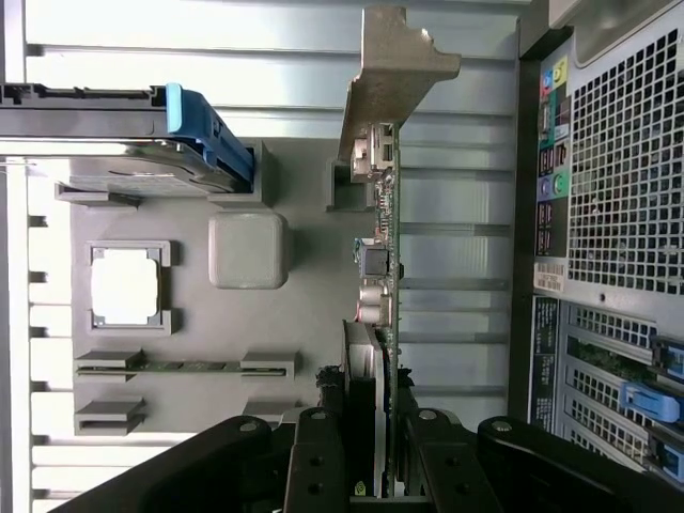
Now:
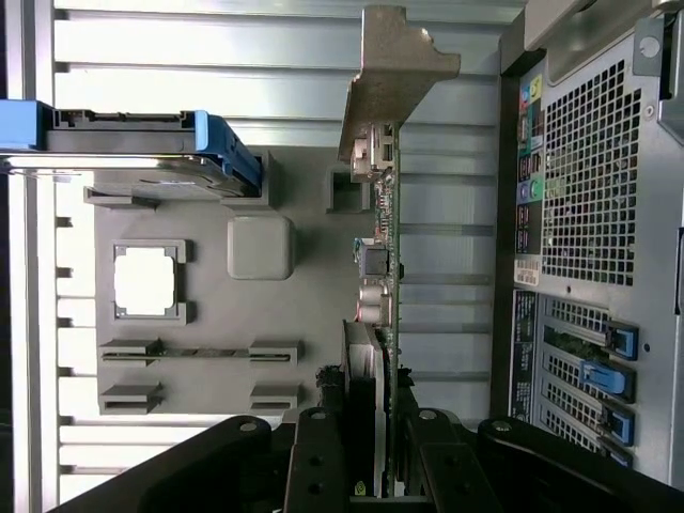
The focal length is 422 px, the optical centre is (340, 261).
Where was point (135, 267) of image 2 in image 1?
[114, 271]
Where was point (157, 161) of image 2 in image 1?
[125, 147]
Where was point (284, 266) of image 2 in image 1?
[277, 269]
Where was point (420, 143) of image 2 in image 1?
[429, 135]
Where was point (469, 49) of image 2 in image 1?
[484, 30]
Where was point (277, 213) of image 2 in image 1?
[271, 211]
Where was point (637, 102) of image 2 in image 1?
out of view
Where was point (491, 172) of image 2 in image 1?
[507, 166]
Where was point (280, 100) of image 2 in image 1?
[276, 88]
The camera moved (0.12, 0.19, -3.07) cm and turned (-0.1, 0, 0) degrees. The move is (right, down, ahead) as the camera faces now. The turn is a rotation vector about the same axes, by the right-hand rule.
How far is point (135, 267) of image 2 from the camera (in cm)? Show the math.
Same point in image 1: (114, 271)
Lens distortion: small
Corrected for the turn = (114, 271) rotated by (0.1, 0, 0) degrees = (114, 270)
Parallax in x = 114 - 135 = -21 px
Pixels from centre = 114 - 340 = -226 px
Depth = (focal length * move right - pixels from centre * move ahead) / parallax = (422 * 0.12 - (-226) * (-3.07)) / (-21) = (50.64 - 693.82) / (-21) = -643.18 / (-21) = 30.6 cm
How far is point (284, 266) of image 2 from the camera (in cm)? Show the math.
Same point in image 1: (277, 269)
Lens distortion: small
Corrected for the turn = (277, 269) rotated by (0.1, 0, 0) degrees = (277, 268)
Parallax in x = 277 - 284 = -7 px, too small to triangulate
Estimated depth ~ 18.8 cm
